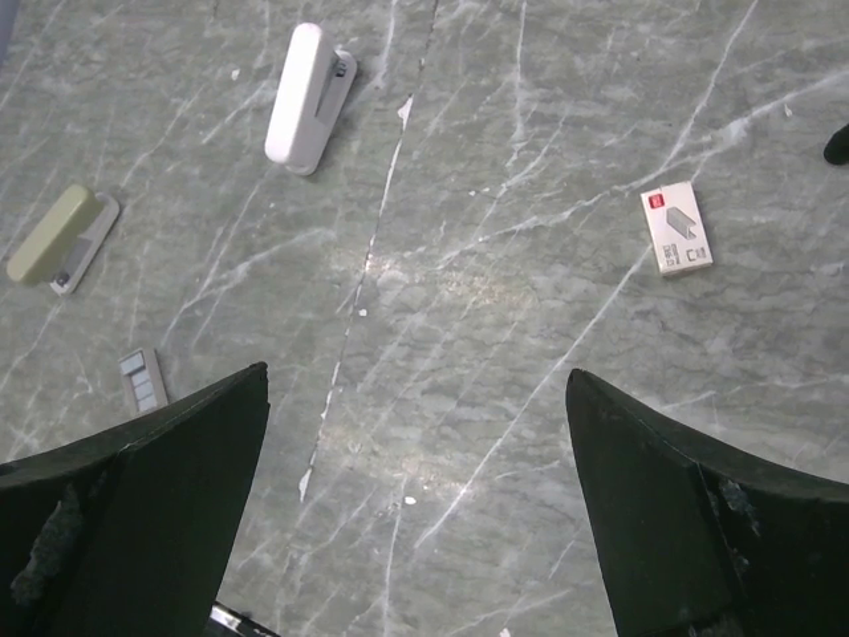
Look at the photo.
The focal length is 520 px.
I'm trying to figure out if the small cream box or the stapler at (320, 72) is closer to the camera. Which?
The small cream box.
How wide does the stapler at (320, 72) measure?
Approximately 5.1 cm.
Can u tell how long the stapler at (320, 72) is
Approximately 9.9 cm.
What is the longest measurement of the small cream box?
Approximately 5.4 cm.
